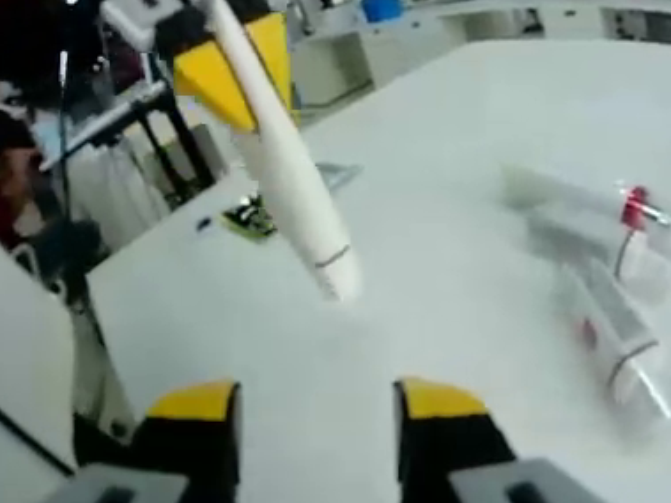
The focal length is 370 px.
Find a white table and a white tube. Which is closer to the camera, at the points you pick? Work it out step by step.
White table: at (457, 330), depth ≈ 20.6 cm
White tube: at (294, 185), depth ≈ 18.0 cm
Depths: 18.0 < 20.6
Closer: white tube
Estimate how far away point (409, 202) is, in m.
0.35
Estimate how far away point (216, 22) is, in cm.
14.1
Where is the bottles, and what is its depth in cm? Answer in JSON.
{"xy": [608, 277], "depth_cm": 15.5}
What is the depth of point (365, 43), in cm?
285.5
